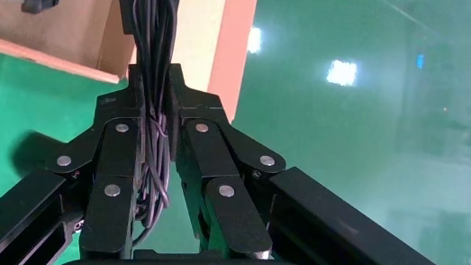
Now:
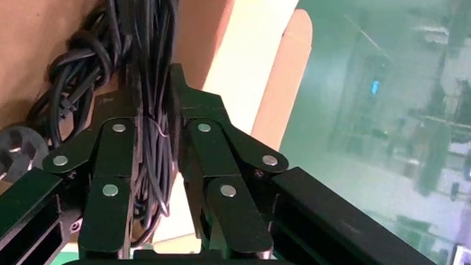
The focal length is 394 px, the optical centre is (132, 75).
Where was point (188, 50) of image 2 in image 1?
out of view
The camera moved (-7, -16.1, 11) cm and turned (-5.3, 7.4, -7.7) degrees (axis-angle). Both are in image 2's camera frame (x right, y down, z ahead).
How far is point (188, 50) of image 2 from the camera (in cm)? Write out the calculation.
Match in image 1: out of view, so can't triangulate
Depth: about 31.3 cm
